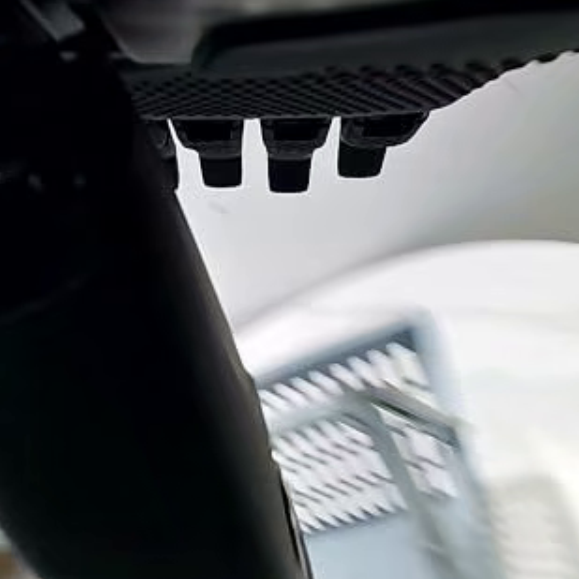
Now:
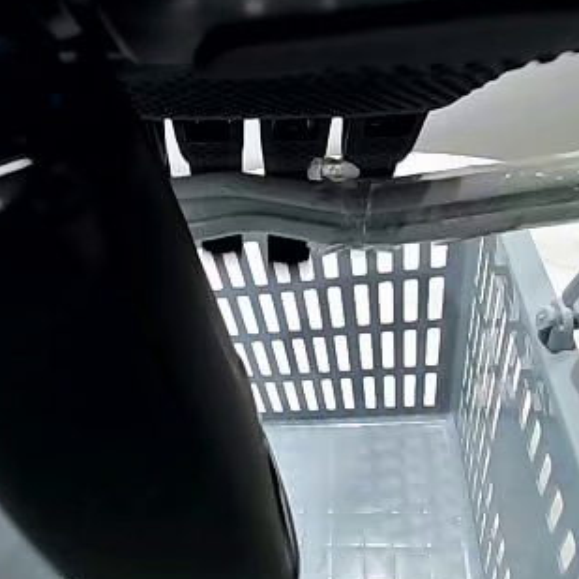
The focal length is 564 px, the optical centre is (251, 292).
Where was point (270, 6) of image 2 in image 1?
on the gripper
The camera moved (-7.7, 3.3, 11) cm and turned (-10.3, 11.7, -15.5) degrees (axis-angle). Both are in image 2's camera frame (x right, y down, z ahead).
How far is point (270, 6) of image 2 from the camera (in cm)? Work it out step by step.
In image 1: it moves with the camera, so can't triangulate
Depth by eye ≈ 4.7 cm
